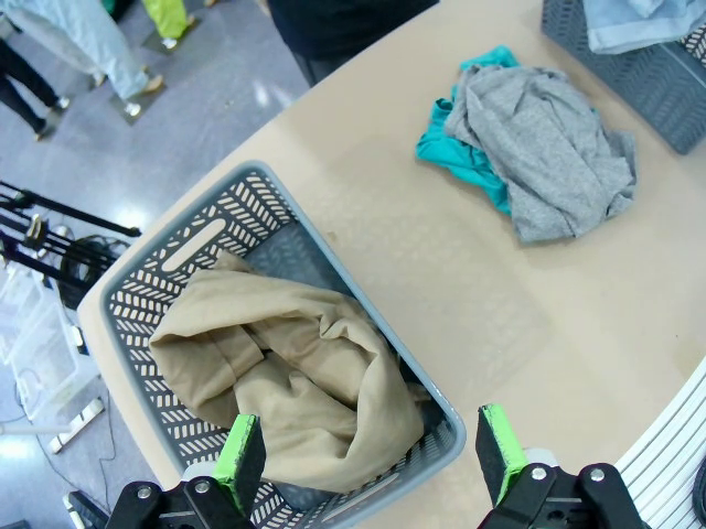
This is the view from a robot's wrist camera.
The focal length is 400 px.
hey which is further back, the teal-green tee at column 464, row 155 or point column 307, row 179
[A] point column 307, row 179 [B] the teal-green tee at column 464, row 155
A
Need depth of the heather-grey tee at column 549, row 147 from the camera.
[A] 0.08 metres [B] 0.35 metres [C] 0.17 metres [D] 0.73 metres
B
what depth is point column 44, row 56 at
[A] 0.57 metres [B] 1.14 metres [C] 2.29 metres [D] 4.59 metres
C
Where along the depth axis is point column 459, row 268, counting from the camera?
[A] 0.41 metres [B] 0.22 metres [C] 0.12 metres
A
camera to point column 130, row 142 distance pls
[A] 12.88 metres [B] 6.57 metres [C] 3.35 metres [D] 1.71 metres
D
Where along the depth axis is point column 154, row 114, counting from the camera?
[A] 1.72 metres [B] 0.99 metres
A
